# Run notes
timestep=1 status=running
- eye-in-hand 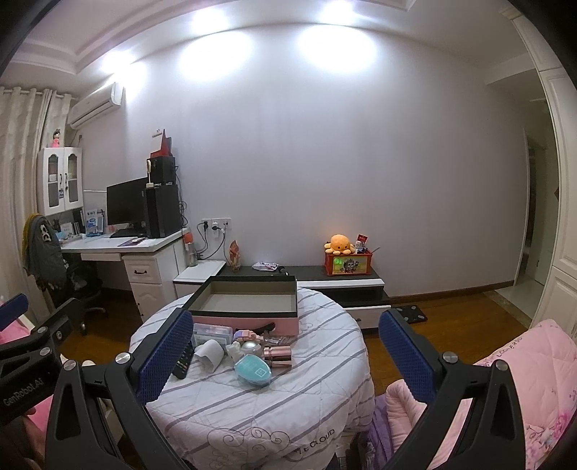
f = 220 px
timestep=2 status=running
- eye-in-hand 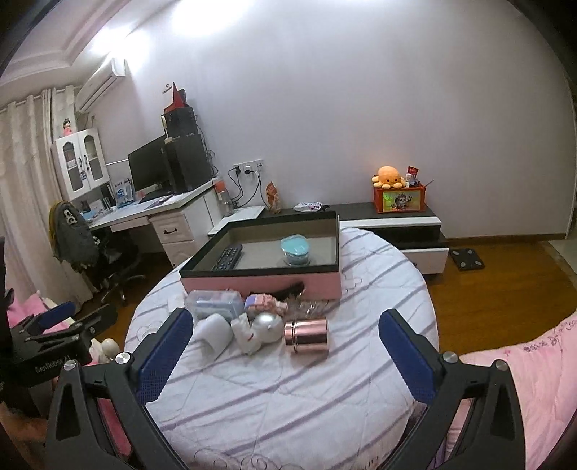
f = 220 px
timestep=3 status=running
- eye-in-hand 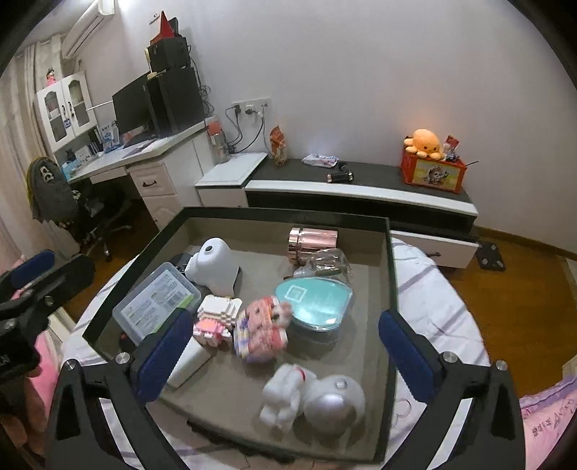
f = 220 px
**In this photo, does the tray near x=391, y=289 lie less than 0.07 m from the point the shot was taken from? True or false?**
false

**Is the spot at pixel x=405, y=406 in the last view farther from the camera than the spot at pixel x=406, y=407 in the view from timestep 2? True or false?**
false

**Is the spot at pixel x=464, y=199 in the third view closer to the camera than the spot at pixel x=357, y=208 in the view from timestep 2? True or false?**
true

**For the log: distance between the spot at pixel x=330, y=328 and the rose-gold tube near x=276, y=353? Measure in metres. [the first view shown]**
0.17 m

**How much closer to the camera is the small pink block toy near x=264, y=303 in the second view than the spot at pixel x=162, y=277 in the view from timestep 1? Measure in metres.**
1.01 m

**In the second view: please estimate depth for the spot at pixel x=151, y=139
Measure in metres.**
1.54 m

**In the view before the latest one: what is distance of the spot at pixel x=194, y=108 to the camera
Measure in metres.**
1.35 m

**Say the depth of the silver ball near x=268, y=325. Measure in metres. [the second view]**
0.28 m

